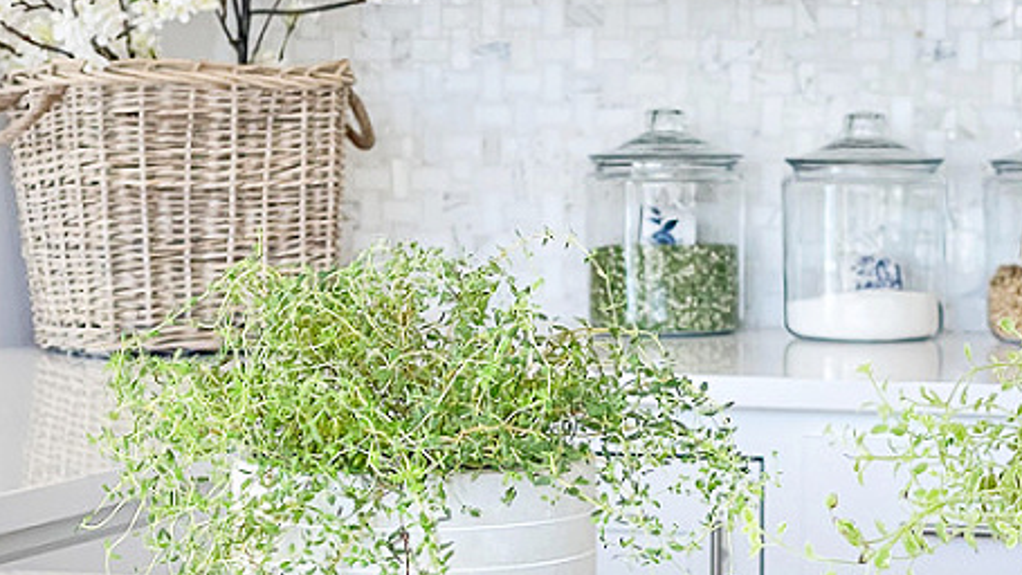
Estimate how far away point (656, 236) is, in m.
3.09
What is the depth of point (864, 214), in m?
3.05
